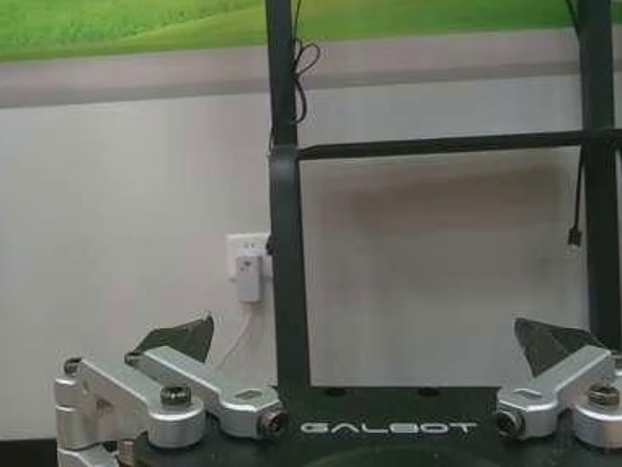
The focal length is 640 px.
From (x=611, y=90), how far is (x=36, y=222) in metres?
1.037

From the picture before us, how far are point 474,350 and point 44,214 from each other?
0.832 metres

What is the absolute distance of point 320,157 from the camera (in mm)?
890

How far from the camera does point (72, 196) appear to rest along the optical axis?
1195 mm

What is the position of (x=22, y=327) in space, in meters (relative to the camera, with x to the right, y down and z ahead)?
(-0.541, 0.175, 1.234)

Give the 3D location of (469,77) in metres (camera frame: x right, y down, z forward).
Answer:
(0.285, -0.280, 1.125)

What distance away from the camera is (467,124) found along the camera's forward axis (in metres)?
1.129

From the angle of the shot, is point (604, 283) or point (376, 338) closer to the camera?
point (604, 283)

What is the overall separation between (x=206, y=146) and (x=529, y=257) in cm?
62.3

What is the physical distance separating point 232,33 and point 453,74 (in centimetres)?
40.4

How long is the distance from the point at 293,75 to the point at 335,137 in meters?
0.177

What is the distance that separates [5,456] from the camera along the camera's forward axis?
49.81 inches

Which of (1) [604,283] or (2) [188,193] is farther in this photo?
(2) [188,193]

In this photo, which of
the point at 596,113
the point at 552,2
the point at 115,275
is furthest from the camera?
the point at 115,275

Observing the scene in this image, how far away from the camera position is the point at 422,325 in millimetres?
1188

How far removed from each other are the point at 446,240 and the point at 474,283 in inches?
3.69

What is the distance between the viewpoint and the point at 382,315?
119.0 centimetres

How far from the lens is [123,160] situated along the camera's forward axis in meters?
1.181

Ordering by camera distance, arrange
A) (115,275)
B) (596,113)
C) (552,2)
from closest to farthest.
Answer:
1. (596,113)
2. (552,2)
3. (115,275)

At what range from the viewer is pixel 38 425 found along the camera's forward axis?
49.59 inches

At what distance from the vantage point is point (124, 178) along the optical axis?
1.185 metres

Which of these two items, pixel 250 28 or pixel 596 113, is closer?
pixel 596 113

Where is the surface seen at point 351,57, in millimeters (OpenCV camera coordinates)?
(74, -316, 1133)
